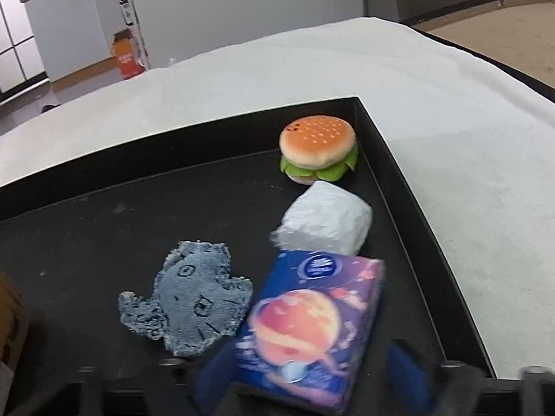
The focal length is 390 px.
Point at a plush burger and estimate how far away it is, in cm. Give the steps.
Position in the image: (317, 148)
Opposite edges: (281, 153), (358, 144)
Apparent size = √((358 − 281)² + (153 − 144)²) = 78 px
Actual size ≈ 4.7 cm
Distance = focal length × actual size ÷ apparent size = 390 × 4.7 ÷ 78 = 23.5 cm
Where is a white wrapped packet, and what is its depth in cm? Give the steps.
Position in the image: (328, 223)
Opposite edges: (284, 214), (372, 221)
Apparent size = √((372 − 284)² + (221 − 214)²) = 88 px
Actual size ≈ 4.4 cm
Distance = focal length × actual size ÷ apparent size = 390 × 4.4 ÷ 88 = 19.5 cm
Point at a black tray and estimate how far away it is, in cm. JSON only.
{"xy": [93, 232], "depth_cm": 23.7}
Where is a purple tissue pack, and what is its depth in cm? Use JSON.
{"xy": [307, 325], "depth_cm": 14.6}
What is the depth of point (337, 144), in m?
0.22
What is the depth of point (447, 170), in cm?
24.0
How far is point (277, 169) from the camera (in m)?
0.26
